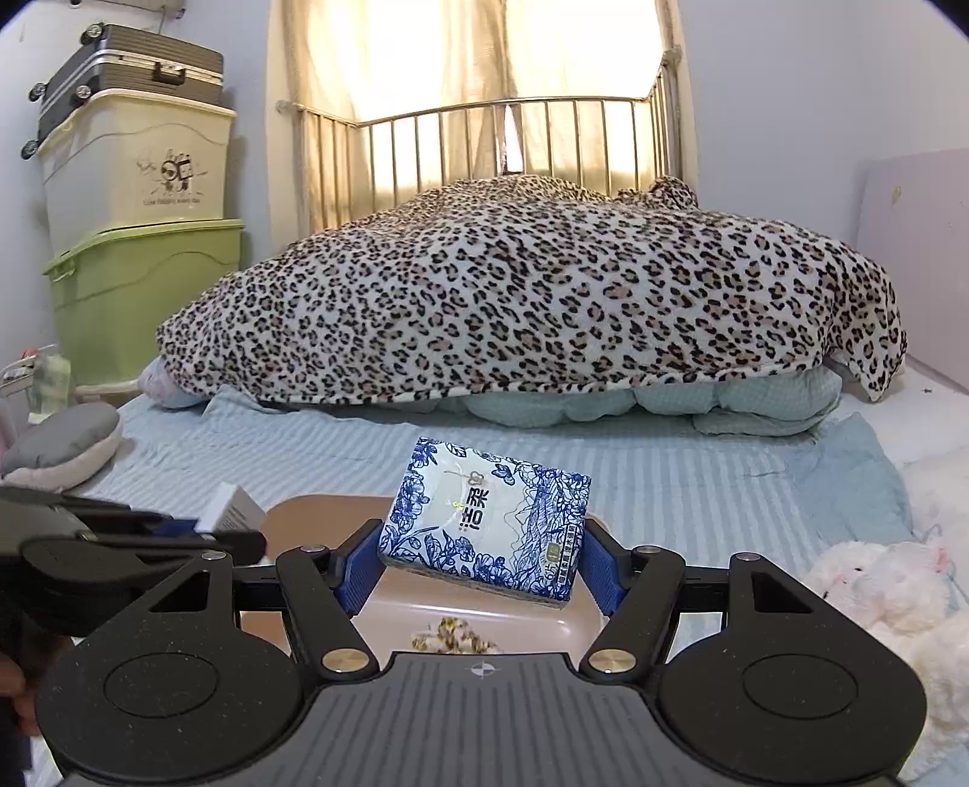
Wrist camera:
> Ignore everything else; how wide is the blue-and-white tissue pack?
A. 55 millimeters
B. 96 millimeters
A. 55 millimeters
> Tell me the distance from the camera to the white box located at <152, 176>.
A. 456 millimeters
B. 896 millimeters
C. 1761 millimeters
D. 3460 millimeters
B. 896 millimeters
